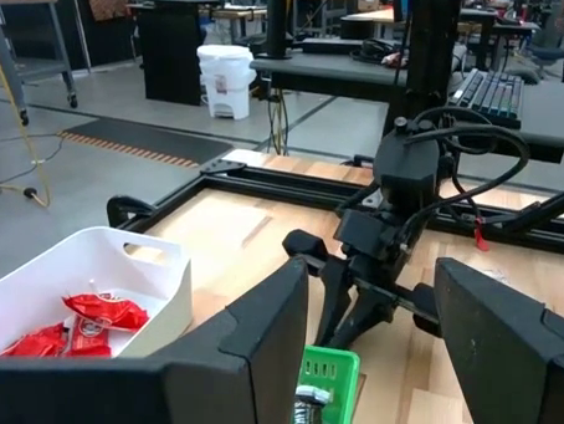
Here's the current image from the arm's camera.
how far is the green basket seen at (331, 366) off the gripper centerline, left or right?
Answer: 0.015 meters left
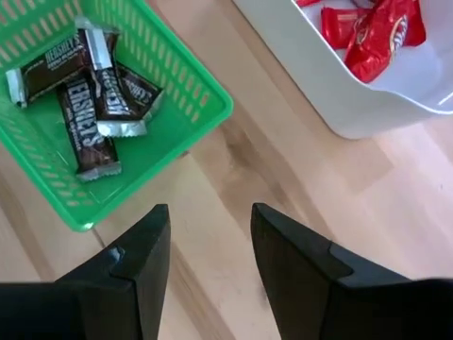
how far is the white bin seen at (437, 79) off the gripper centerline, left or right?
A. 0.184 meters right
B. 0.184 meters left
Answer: A.
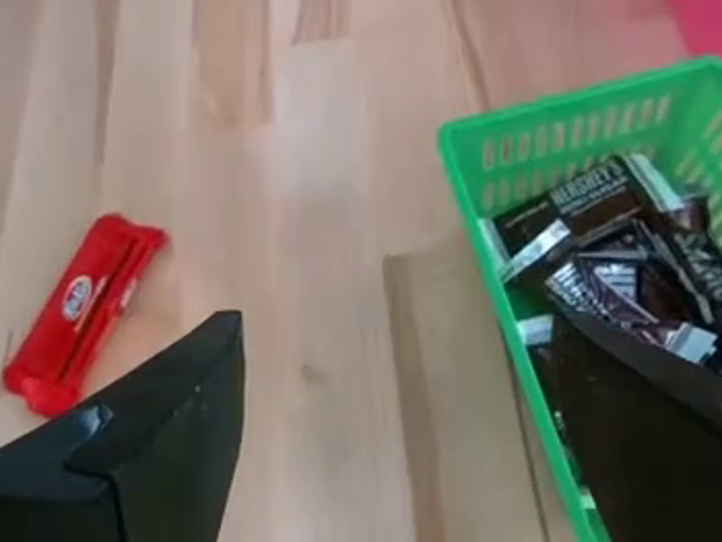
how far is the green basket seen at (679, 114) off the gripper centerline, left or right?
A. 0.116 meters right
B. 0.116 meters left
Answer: A.
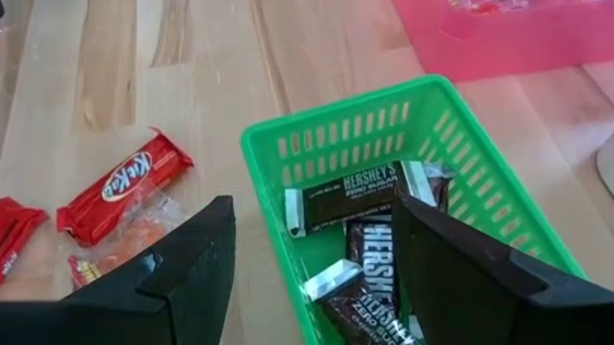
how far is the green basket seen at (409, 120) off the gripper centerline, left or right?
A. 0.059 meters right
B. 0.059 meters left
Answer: A.
